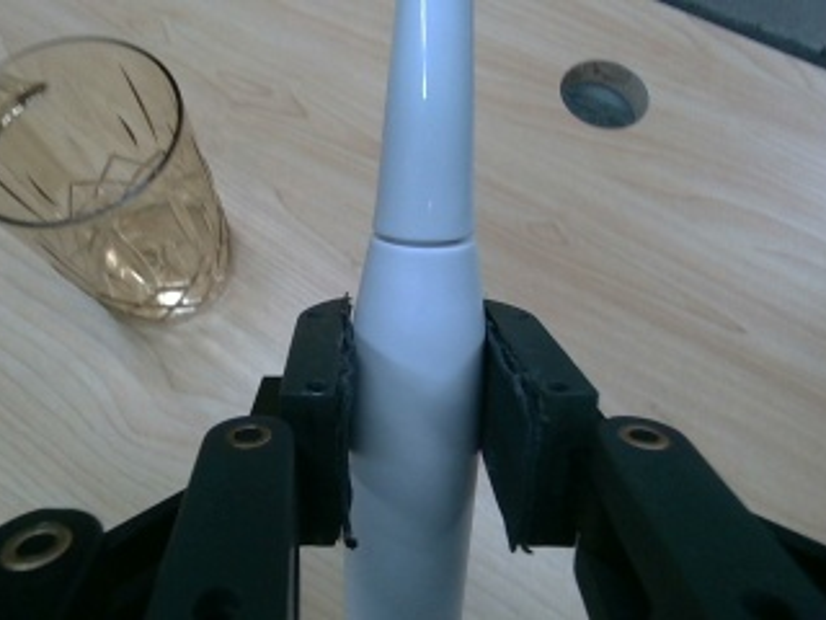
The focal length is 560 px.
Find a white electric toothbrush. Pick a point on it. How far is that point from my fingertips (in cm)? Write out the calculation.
Where the fingertips would meet: pixel (407, 342), depth: about 11.2 cm
White electric toothbrush: pixel (419, 319), depth: about 8.6 cm
Forward = object depth - fingertip depth = 8.6 - 11.2 = -2.6 cm
Right of the fingertips: about 0.0 cm
Down from the fingertips: about -0.5 cm
Total distance = sqrt(forward^2 + right^2 + down^2) = sqrt((-2.6)^2 + 0.0^2 + (-0.5)^2) = 2.6 cm
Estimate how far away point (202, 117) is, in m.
0.310
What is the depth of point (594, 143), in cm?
30.6
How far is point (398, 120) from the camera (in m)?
0.083
